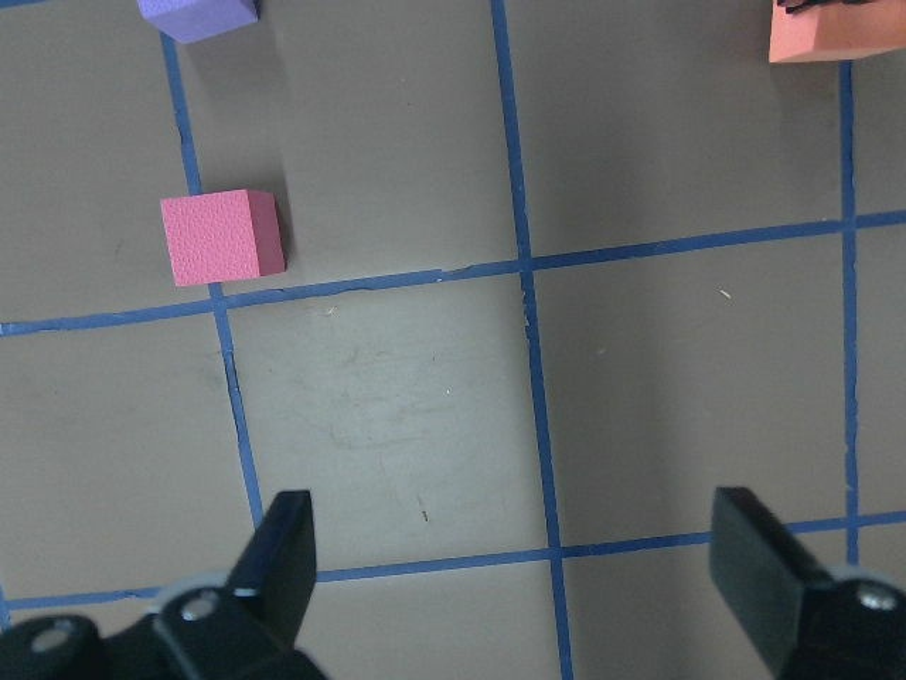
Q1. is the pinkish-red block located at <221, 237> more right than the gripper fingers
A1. Nope.

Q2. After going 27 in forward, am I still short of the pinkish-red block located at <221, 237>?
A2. Nope.

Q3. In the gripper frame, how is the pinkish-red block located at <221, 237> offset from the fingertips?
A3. Left by 7.1 in / up by 1.8 in / forward by 11.7 in.

